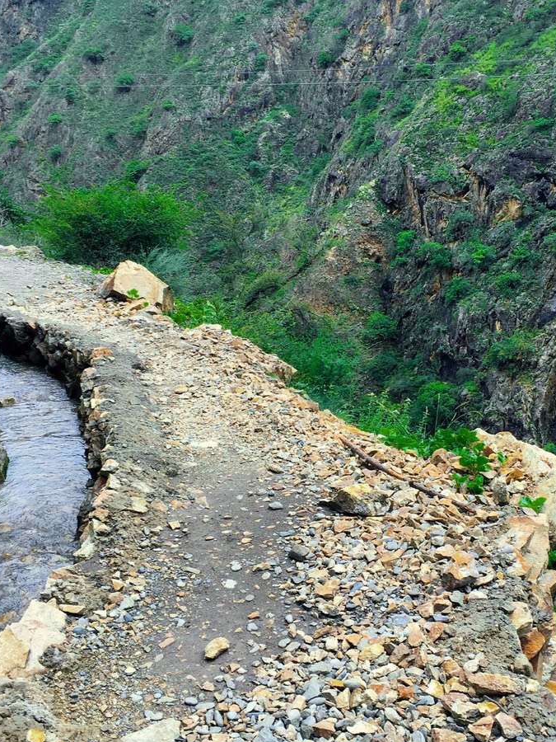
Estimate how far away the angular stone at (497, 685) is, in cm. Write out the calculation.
Endpoints: (467, 682), (522, 687)
Actual size ≈ 25.0 cm
Size in pixels = √((522 − 467)² + (687 − 682)²) = 55 px
Focal length ≈ 650 px
Distance = focal length × actual size / size in pixels = 650 × 25.0 / 55 = 295.5 cm
